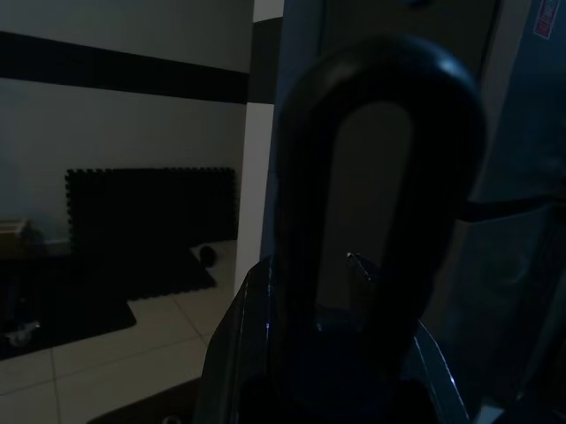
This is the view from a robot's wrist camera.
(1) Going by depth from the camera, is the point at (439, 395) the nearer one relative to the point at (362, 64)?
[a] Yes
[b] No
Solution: [b]
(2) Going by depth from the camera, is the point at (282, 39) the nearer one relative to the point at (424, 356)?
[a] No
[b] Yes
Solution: [a]
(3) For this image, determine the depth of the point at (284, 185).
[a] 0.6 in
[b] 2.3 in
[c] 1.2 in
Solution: [b]
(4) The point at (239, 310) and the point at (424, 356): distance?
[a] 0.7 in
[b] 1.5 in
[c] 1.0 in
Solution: [b]
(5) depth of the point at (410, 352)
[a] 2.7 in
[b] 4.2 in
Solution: [a]
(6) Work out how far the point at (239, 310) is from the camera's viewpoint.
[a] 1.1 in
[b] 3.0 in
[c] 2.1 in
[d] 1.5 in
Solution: [b]
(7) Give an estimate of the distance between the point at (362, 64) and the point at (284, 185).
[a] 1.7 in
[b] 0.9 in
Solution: [b]
